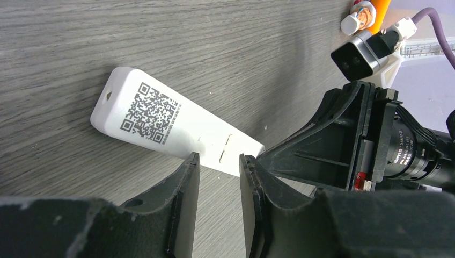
Question: What lateral correction lines the TCP up with the QR code at <149, 120>?
Answer: left 38 mm

